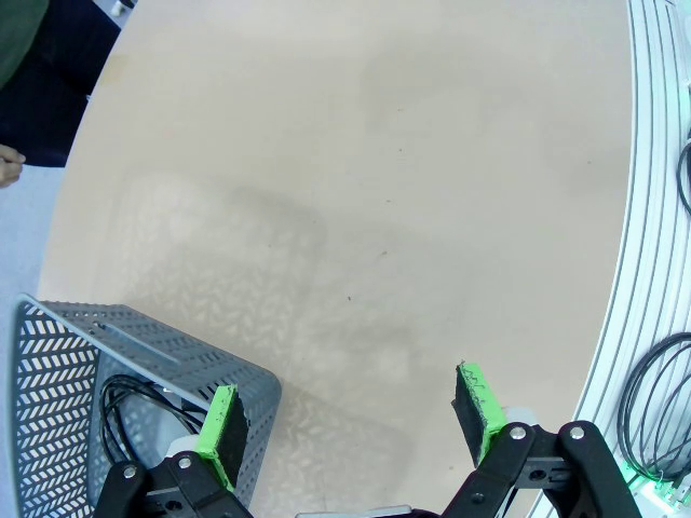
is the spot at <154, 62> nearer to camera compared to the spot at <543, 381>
No.
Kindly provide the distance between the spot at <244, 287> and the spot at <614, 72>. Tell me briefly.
Roughly 41.7cm.
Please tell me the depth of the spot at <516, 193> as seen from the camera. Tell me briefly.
About 30.3cm.
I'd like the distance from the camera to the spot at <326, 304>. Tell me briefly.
Roughly 32.3cm.
